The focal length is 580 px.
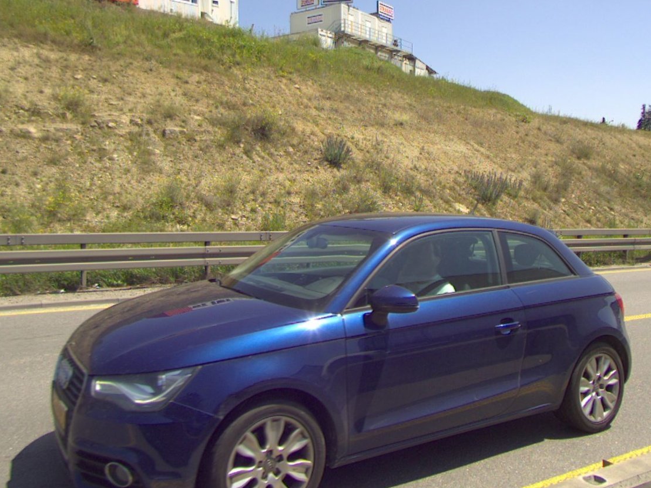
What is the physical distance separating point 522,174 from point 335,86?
8.45m

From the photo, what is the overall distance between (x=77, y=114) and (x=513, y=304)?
1515 cm

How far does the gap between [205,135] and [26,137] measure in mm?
4894

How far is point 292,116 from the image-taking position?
20520 millimetres

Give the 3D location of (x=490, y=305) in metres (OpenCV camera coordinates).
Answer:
(0.96, 0.34, 3.42)

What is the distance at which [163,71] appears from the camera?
19891mm

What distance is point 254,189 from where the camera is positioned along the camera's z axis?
15.7 metres

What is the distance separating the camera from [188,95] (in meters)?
19.1

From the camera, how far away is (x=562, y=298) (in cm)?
374

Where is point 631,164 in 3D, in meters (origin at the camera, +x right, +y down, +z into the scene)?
(15.41, -3.86, 29.23)

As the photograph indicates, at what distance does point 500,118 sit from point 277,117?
13.1m

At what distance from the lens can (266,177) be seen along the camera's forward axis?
53.8ft

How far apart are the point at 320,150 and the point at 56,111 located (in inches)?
316

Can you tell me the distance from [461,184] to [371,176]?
4044 millimetres

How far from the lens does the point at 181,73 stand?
66.0ft

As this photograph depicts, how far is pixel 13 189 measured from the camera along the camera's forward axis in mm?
12644

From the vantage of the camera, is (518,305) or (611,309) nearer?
(518,305)

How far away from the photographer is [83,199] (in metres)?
13.1

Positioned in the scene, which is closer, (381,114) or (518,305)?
(518,305)

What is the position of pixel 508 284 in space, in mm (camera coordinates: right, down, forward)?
(1023, 215, 3283)

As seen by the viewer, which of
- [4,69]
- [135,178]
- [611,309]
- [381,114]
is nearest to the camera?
[611,309]

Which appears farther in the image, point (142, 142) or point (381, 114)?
point (381, 114)

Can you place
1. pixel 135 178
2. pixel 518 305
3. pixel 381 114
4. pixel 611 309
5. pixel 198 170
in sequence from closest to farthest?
pixel 518 305 < pixel 611 309 < pixel 135 178 < pixel 198 170 < pixel 381 114
